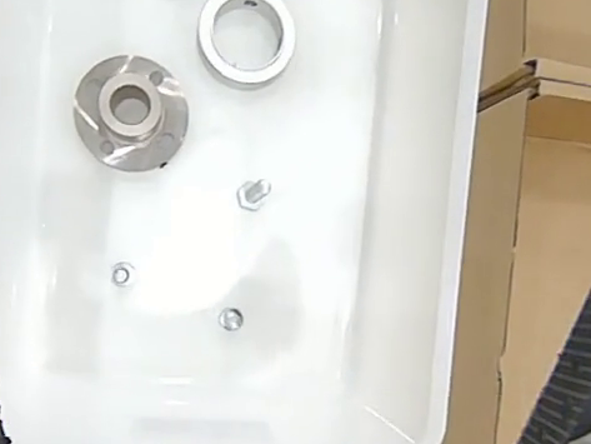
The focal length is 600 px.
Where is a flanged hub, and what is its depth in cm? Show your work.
Location: (133, 115)
Opposite edges: (74, 113), (188, 113)
Apparent size = 188 - 74 = 114 px
Real size ≈ 5.4 cm
Depth = focal length · real size / apparent size = 600 · 5.4 / 114 = 28.4 cm
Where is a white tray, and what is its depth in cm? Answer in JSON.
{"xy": [450, 174], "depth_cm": 24.6}
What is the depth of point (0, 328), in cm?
30.4
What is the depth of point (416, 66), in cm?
33.1
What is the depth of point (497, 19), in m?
0.29
